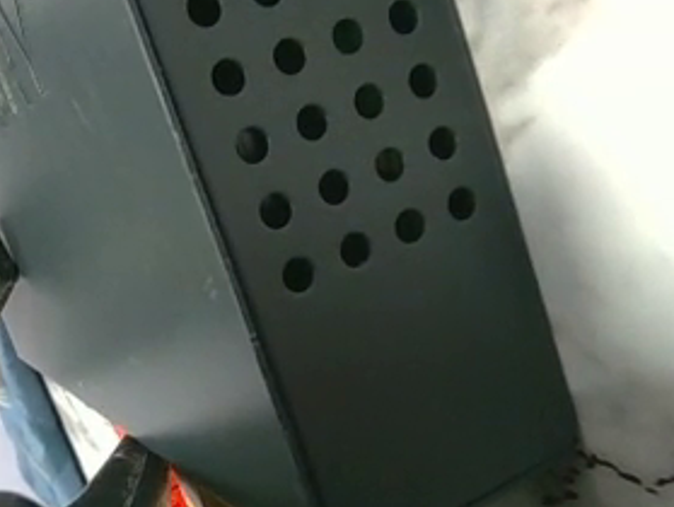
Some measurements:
What's the camera depth reading for point (481,92)?
Around 77 millimeters.
How far away from the viewer does point (308,471) sit?
Around 76 millimeters.
Estimate the camera's range to point (382,133).
Around 74 millimeters.
distance from camera to point (460,15)?
Around 76 millimeters.
Give the 3D distance separating point (112,49) and point (382,133).
Around 22 millimeters.
Point (590,317) to point (481,92), how far?
Around 20 millimeters.
What is the depth value of point (112,49)?
Around 75 millimeters.
Depth to point (165,112), please.
Around 70 millimeters.
